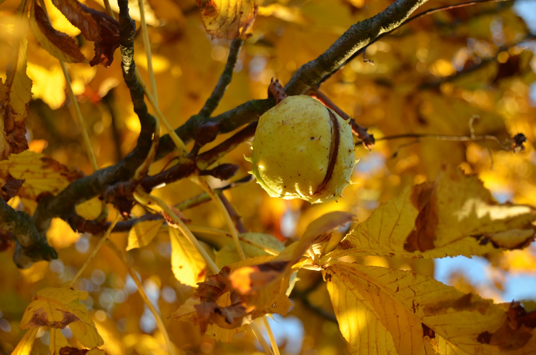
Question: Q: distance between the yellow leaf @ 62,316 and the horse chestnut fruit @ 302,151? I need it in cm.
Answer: about 14.5 cm

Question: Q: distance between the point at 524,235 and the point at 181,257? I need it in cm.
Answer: about 21.0 cm

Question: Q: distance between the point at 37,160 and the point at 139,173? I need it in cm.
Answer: about 8.4 cm

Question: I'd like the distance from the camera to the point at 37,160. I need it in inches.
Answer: about 16.6 in

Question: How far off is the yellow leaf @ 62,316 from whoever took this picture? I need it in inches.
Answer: about 13.3 in

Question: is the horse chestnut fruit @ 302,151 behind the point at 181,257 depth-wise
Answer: no

